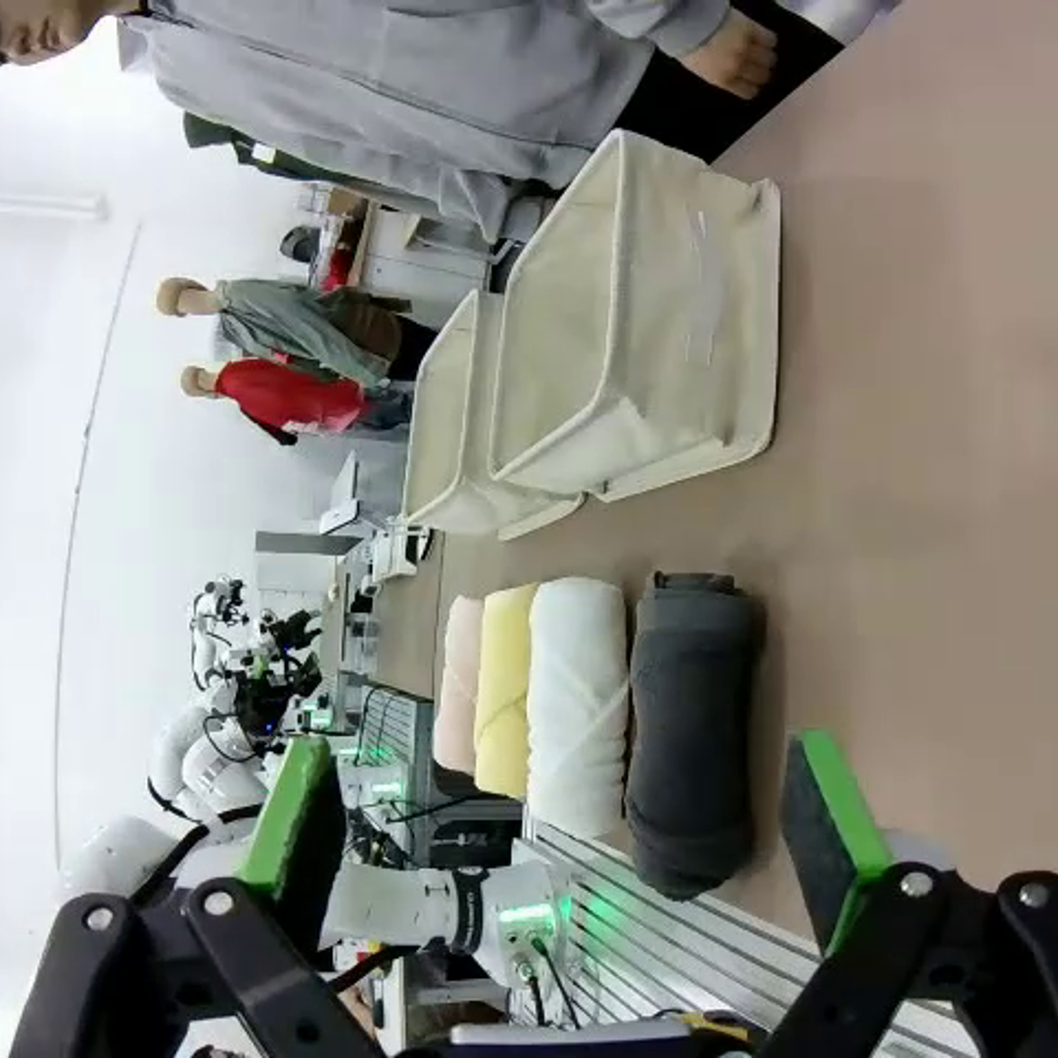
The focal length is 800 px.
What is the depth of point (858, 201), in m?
0.473
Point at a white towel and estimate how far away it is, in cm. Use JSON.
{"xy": [578, 693], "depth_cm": 64.6}
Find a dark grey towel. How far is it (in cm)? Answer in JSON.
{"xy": [695, 629], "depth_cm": 49.4}
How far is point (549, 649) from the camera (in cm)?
66.4
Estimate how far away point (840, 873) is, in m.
0.115
